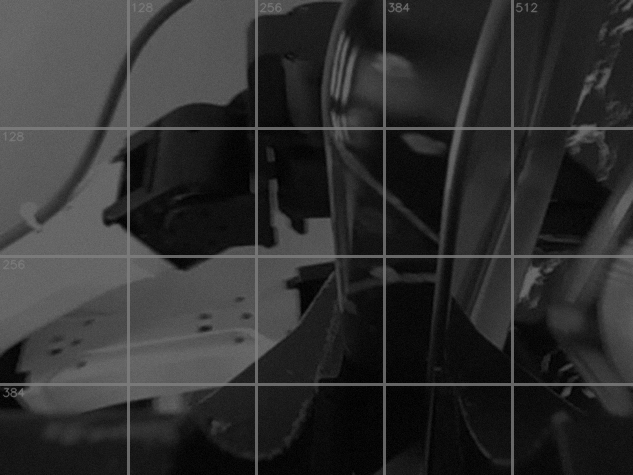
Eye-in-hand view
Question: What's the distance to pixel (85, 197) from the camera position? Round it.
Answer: 16 inches.

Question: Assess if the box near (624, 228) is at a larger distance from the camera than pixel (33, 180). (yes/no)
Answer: No.

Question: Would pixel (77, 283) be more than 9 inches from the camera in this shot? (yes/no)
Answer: Yes.

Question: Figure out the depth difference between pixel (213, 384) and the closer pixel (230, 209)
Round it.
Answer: 5 inches.

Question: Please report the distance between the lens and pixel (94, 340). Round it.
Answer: 20 inches.

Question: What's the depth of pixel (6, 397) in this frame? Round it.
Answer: 20 inches.

